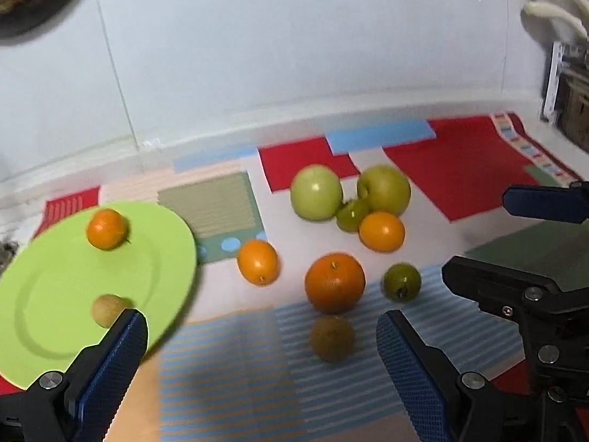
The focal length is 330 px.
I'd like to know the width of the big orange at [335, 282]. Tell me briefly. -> To fit around the big orange at [335, 282], the fingers should spread 0.041 m.
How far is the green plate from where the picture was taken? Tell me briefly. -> Along the camera's viewing axis, the green plate is 0.234 m out.
